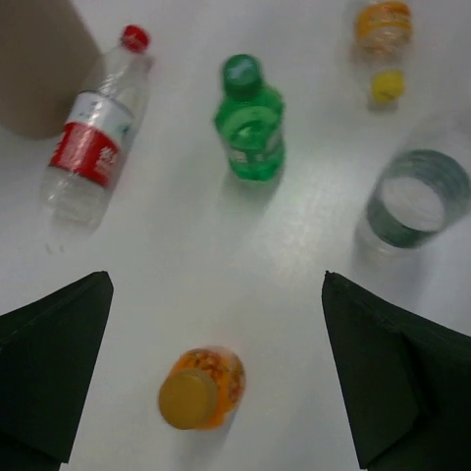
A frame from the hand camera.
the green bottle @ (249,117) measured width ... 57 millimetres
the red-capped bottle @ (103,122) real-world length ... 236 millimetres
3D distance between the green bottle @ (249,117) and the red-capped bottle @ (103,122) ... 179 millimetres
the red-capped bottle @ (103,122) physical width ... 69 millimetres
